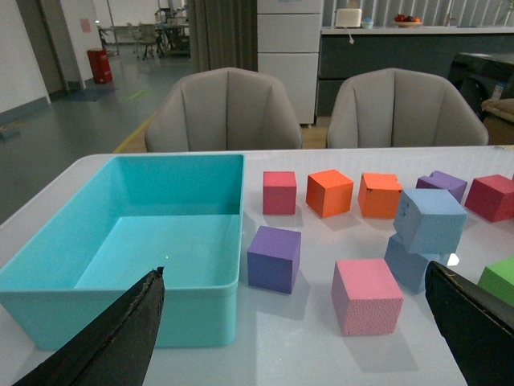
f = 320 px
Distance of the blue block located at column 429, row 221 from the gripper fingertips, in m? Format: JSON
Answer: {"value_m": 0.327}
